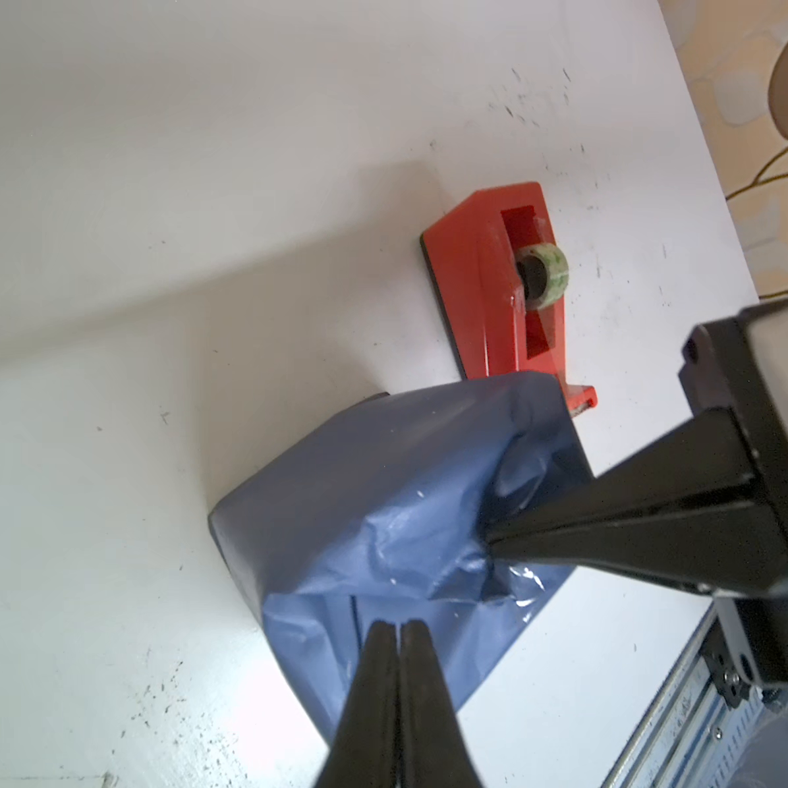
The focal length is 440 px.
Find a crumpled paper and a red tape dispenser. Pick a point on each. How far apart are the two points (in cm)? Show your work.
Crumpled paper: at (370, 507), depth ≈ 14.1 cm
Red tape dispenser: at (495, 294), depth ≈ 27.6 cm
Difference across the image ≈ 11.5 cm
Depth difference = 27.6 − 14.1 = 13.5 cm
Total distance = √(difference across the image² + depth difference²) = √(11.5² + 13.5²) = 17.7 cm
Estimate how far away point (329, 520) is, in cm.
14.6
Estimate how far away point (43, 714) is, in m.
0.193
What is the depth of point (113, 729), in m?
0.204
